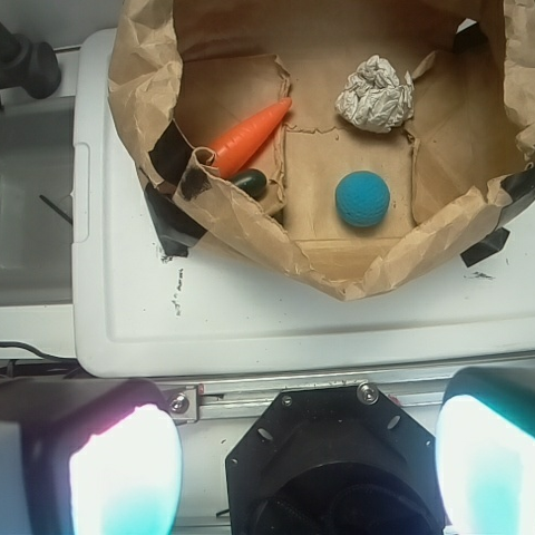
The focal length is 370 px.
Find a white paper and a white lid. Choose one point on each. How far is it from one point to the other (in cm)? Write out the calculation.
White paper: pixel (376, 97), depth ≈ 26.0 cm
White lid: pixel (321, 318), depth ≈ 28.2 cm
Difference across the image ≈ 16.5 cm
Depth difference = 28.2 - 26.0 = 2.2 cm
Distance = √(difference across the image² + depth difference²) = √(16.5² + 2.2²) = 16.6 cm
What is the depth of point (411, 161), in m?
0.289
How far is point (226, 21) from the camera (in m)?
0.281
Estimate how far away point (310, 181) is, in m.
0.290
